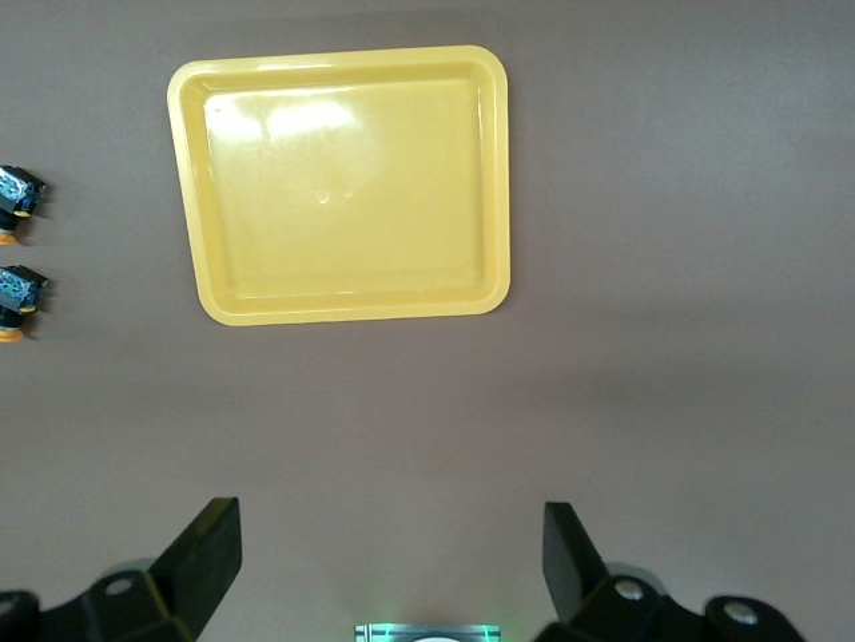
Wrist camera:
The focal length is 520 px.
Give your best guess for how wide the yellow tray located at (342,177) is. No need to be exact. 33 cm
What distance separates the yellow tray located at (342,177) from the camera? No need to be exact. 55 cm
